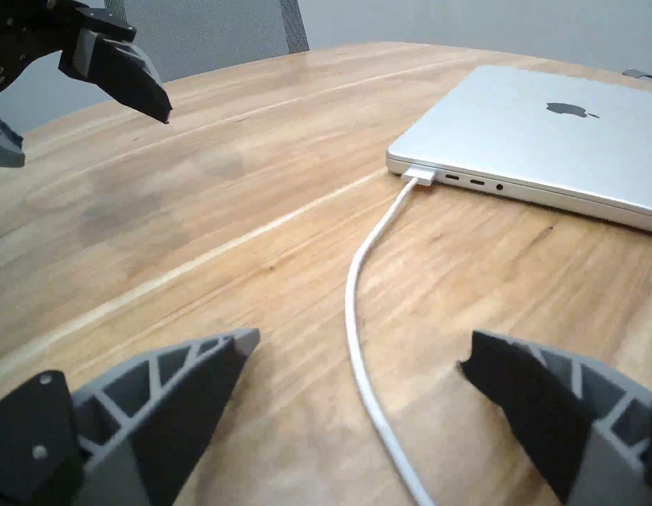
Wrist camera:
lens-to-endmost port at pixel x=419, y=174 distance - 193 millimeters
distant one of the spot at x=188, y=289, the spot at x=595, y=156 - the spot at x=595, y=156
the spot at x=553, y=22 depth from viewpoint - 1672 millimeters
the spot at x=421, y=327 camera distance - 126 millimeters
